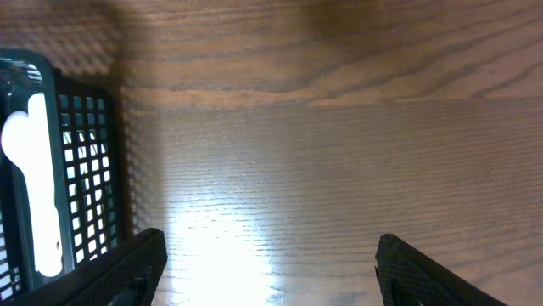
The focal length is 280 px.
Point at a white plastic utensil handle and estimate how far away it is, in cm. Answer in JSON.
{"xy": [25, 130], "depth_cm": 24.5}
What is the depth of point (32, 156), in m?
0.247
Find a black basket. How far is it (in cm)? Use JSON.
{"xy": [80, 105], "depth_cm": 19.8}
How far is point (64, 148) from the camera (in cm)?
17.1
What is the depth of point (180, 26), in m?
0.240
